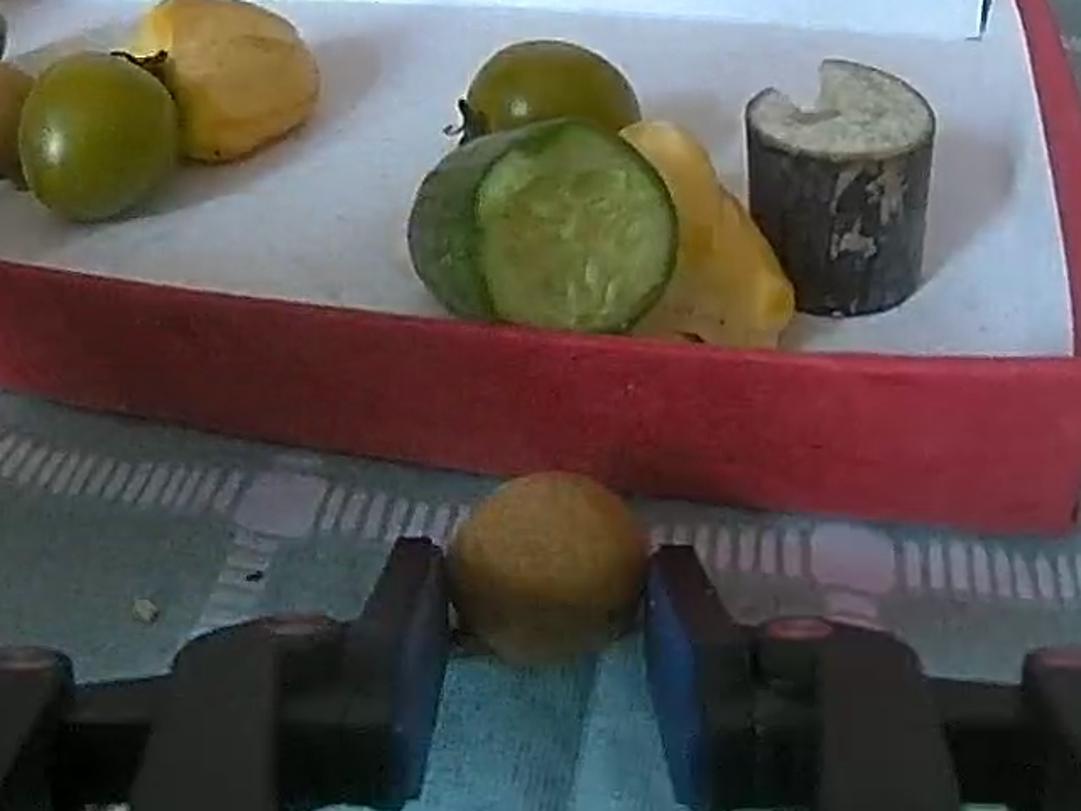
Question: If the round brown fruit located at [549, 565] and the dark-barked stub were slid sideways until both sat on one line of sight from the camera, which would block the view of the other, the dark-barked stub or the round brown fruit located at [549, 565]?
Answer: the round brown fruit

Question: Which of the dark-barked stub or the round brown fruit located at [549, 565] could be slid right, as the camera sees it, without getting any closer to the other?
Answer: the dark-barked stub

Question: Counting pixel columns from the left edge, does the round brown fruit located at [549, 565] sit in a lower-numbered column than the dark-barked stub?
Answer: yes

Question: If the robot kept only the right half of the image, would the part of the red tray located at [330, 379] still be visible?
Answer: no

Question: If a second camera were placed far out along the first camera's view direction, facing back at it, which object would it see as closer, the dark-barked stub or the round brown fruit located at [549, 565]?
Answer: the dark-barked stub

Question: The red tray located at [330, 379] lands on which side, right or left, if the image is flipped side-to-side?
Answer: right

